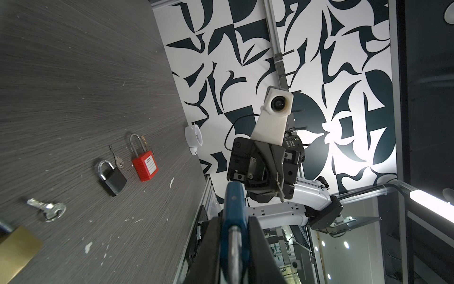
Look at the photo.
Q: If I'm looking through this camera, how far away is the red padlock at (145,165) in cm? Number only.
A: 30.7
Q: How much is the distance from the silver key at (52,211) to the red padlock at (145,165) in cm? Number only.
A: 14.4
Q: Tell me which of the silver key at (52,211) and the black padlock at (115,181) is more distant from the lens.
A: black padlock
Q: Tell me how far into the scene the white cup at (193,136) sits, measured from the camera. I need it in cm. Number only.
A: 61.2
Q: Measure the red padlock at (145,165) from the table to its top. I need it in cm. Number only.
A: 2.1
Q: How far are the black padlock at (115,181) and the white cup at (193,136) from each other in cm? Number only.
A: 37.9
